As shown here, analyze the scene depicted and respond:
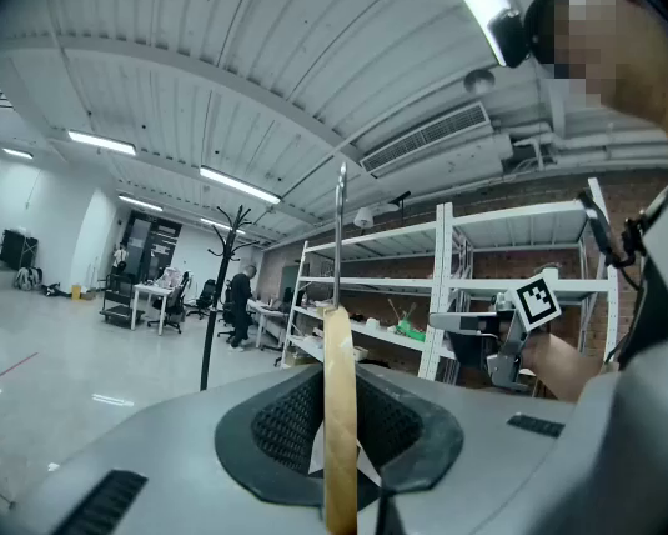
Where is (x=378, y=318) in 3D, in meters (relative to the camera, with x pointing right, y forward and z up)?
(0.553, 2.227, -0.618)

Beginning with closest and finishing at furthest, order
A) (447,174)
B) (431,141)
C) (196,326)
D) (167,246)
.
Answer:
1. (431,141)
2. (447,174)
3. (196,326)
4. (167,246)

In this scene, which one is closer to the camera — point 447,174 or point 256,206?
point 447,174

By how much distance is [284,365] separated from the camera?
2.454 m

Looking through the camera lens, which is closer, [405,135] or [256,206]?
[405,135]

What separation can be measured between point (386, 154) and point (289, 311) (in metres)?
3.322

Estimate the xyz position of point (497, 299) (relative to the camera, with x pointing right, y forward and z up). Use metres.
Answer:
(0.285, 0.268, -0.053)

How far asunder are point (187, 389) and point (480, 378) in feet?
9.367

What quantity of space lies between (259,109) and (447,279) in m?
2.049

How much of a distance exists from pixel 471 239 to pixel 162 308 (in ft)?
14.074

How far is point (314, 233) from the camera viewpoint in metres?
3.988

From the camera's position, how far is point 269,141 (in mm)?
2023

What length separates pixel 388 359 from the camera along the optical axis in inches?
77.39

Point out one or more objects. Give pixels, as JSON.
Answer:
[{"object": "wooden clothes hanger", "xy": [338, 456]}]

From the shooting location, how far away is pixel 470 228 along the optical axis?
1172 millimetres

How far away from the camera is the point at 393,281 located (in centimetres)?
148.7

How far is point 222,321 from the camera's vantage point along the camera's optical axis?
468.8 centimetres

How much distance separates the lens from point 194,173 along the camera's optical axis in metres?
2.539
